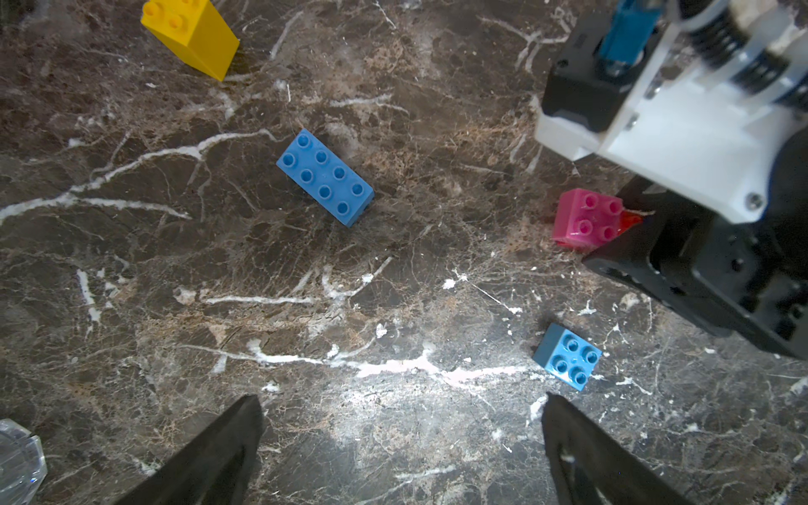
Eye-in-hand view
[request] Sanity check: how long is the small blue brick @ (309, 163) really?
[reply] 0.066 m
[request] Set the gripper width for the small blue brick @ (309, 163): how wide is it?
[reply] 0.031 m
